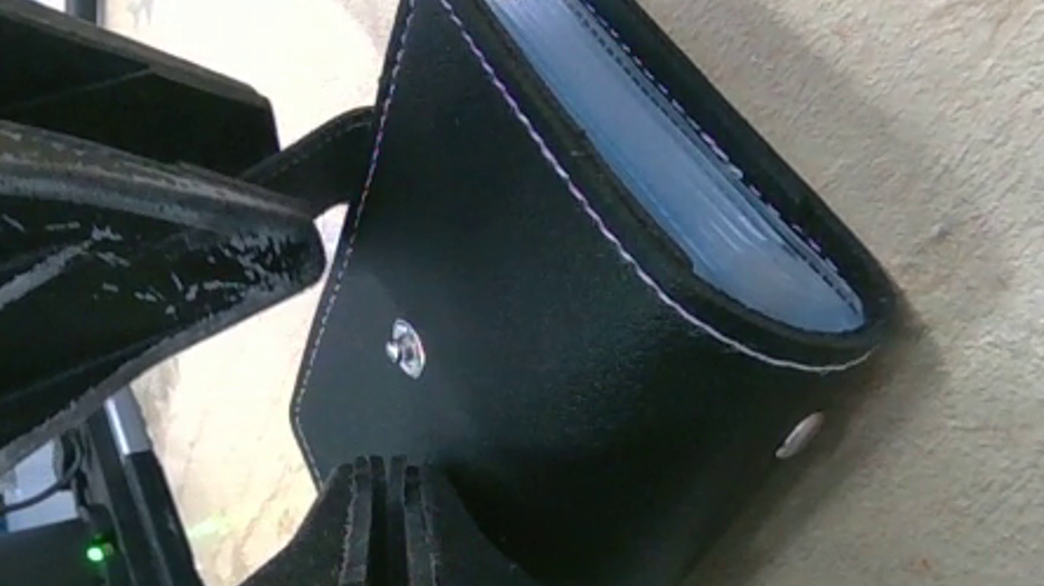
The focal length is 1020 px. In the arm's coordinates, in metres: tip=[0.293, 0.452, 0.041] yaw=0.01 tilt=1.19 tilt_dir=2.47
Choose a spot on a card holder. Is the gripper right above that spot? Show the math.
Card holder: pixel (567, 307)
Spot straight below the gripper: (554, 466)
Gap right in the image: about 0.034 m
Gap up in the image: about 0.033 m
Image right, in the arm's axes = (cos(yaw), sin(yaw)) = (cos(0.01), sin(0.01)) = (1.000, 0.010)
Image up, in the arm's axes = (-sin(yaw), cos(yaw)) = (-0.010, 1.000)
Move = gap right * image right + gap up * image up = 0.034 * (1.000, 0.010) + 0.033 * (-0.010, 1.000) = (0.034, 0.033) m
Goal = tip + move = (0.293, 0.452) + (0.034, 0.033) = (0.327, 0.485) m
Distance to move = sqrt(0.034^2 + 0.033^2) = 0.047 m
Lined up (within 0.02 m)? 0.047 >= 0.02, so no
